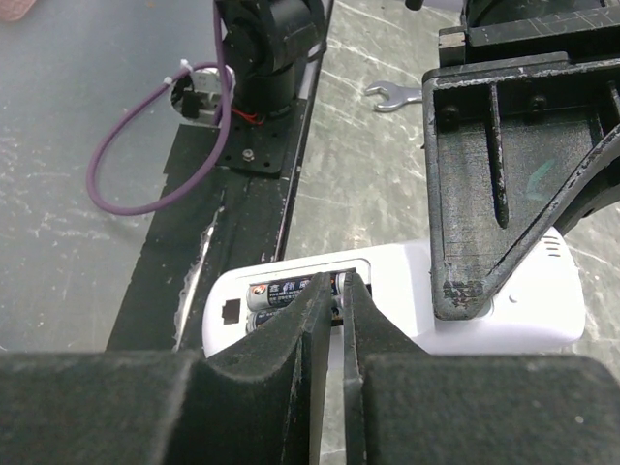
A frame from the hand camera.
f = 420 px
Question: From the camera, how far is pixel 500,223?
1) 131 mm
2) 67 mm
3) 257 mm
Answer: 1

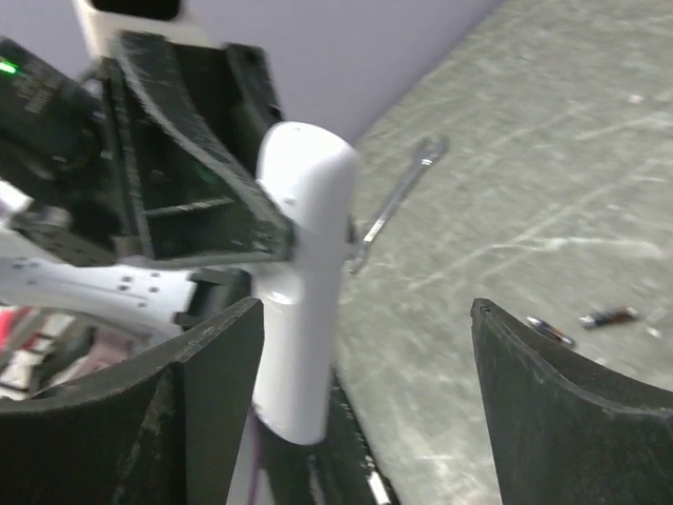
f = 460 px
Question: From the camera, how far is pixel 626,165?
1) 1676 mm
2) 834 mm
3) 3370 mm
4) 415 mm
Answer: 4

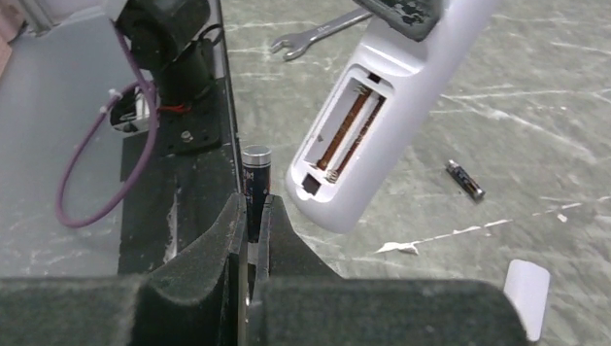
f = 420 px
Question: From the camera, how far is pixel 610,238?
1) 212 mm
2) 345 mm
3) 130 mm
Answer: 2

